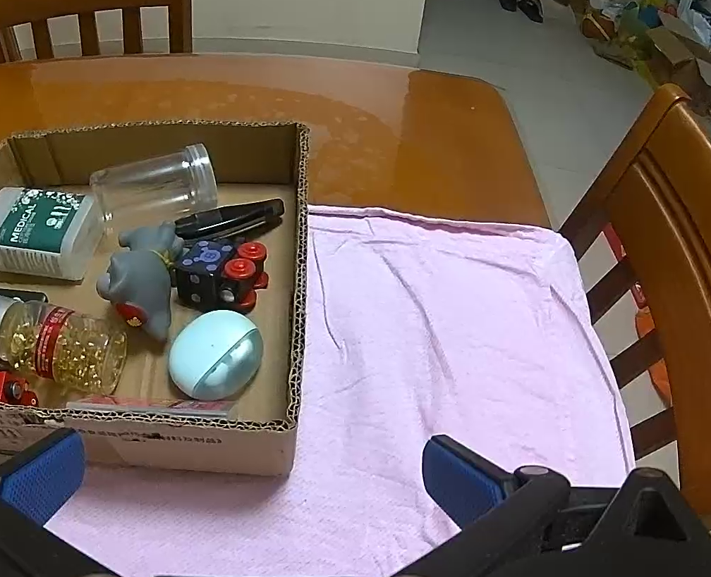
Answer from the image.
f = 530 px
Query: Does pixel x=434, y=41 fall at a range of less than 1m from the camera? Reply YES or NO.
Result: NO.
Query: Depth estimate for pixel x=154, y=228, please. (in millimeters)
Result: 325mm, roughly.
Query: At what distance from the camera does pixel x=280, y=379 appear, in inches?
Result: 12.5in.
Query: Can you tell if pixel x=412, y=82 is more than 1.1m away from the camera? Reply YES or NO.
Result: NO.
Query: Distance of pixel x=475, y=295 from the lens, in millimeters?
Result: 396mm, roughly.
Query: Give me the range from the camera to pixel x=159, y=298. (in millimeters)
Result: Somewhere near 304mm.
